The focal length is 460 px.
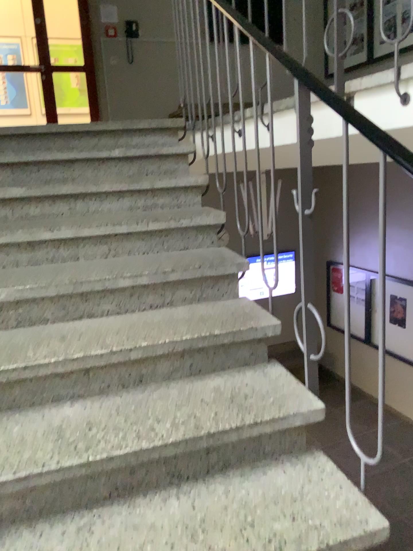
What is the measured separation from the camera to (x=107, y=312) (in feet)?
5.65

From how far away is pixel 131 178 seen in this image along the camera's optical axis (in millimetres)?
2371

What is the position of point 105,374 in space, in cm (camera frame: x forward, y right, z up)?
(148, -33, -34)

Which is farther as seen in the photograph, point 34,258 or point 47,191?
point 47,191

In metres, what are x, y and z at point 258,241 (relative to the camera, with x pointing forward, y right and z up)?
(1.75, 0.20, 0.11)

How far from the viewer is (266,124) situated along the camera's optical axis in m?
2.27

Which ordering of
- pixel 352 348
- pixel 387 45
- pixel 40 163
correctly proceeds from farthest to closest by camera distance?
pixel 40 163
pixel 387 45
pixel 352 348

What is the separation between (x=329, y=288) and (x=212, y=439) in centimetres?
53

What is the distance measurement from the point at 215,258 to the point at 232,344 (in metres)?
0.38

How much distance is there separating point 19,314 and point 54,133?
142 cm

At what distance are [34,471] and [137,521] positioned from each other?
285 millimetres

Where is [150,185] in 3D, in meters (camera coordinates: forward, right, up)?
(2.33, -0.28, 0.43)

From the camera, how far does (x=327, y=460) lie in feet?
4.29

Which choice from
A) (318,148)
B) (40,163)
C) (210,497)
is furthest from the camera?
(40,163)

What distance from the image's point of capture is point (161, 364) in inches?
59.9

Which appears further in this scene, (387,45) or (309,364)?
(387,45)

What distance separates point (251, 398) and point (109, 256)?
0.86 m

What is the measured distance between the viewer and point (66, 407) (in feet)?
4.57

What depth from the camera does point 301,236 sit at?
1366mm

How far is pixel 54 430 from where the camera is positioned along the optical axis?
49.7 inches

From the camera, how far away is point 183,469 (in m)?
1.28

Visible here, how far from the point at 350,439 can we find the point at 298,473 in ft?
0.61

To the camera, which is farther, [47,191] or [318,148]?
[47,191]
